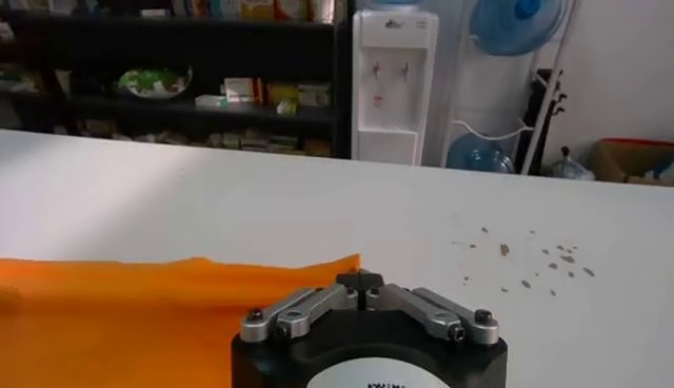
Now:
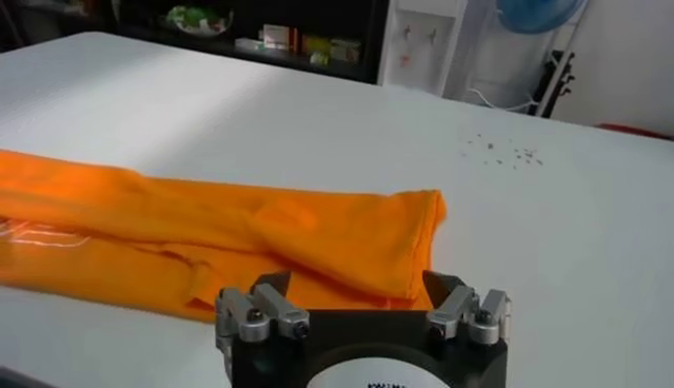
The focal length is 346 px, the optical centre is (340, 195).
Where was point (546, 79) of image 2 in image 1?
[536, 101]
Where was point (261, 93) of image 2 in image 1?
[159, 196]
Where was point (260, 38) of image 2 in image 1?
[222, 93]
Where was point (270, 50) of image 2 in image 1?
[233, 104]
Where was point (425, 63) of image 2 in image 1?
[402, 100]
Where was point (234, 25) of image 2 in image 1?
[193, 83]
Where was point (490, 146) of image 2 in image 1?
[504, 249]
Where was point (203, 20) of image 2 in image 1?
[158, 82]
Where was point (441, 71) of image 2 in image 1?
[420, 106]
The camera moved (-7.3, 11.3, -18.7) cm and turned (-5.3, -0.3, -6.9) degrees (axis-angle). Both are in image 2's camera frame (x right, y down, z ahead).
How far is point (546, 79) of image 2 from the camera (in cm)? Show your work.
In image 1: (536, 101)
Lens distortion: small
With the camera's turn undone = (536, 101) rotated by (5.3, 0.3, 6.9) degrees = (556, 91)
Disparity in y = 91 − 79 = 12 px
Pixels from centre = 91 − 195 = -104 px
Depth = (focal length × move down − pixels from centre × move ahead) / disparity = (346 × 11.3 − (-104) × (-18.7)) / 12 = (3909.8 − 1944.8) / 12 = 1965 / 12 = 163.8 cm
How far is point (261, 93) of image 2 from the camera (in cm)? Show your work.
In image 1: (159, 196)
Lens distortion: small
With the camera's turn undone = (159, 196) rotated by (5.3, 0.3, 6.9) degrees = (163, 142)
Disparity in x = 163 − 261 = -98 px
Pixels from centre = 163 − 340 = -177 px
Depth = (focal length × move right − pixels from centre × move ahead) / disparity = (346 × (-7.3) − (-177) × (-18.7)) / (-98) = (-2525.8 − 3309.9) / (-98) = -5835.7 / (-98) = 59.5 cm
